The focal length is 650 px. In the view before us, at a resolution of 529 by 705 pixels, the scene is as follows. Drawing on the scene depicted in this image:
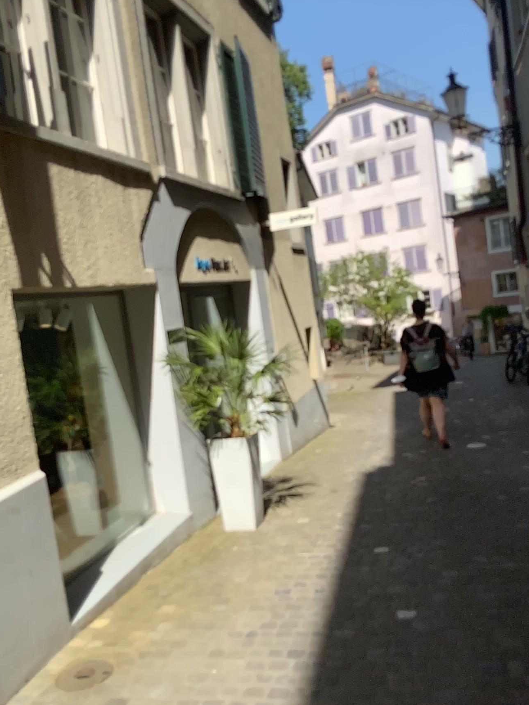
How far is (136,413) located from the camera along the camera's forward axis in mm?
4950

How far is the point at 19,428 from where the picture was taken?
314 cm

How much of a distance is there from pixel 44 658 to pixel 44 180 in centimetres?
247

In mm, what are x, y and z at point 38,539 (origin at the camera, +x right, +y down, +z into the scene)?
(-1119, 923, 3229)

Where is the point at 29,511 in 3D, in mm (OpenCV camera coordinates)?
(-1141, 771, 3161)

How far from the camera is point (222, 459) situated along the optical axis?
15.8 feet

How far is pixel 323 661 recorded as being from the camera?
9.34 ft

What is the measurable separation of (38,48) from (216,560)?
3430mm

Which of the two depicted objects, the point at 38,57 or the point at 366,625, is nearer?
the point at 366,625

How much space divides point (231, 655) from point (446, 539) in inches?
70.4

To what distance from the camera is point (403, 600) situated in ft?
11.1

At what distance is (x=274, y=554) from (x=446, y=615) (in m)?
1.33

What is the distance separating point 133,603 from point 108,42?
12.4 ft

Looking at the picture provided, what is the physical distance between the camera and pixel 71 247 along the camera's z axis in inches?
149

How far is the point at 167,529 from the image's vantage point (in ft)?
15.5

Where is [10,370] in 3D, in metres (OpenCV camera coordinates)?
(-1.22, 0.09, 3.12)

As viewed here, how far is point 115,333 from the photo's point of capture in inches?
193

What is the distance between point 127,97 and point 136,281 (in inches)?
56.3

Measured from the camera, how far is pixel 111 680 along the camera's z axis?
114 inches
